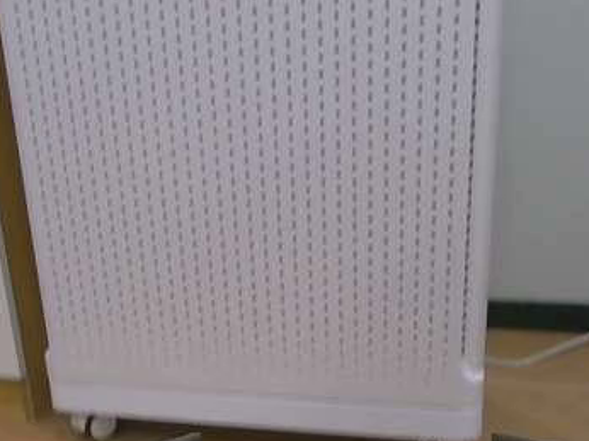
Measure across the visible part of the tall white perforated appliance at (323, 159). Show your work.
True span ≈ 54.8 cm
Edges: (22, 159), (492, 159)
Apparent span = 492 − 22 = 470 px
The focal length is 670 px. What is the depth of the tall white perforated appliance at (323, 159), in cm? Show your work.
Distance = focal length × true span ÷ apparent span = 670 × 54.8 ÷ 470 = 78.1 cm
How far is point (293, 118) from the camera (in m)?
0.720
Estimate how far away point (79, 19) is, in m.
0.736
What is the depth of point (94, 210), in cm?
80.4
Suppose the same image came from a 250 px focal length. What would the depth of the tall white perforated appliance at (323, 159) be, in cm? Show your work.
Distance = focal length × true span ÷ apparent span = 250 × 54.8 ÷ 470 = 29.1 cm
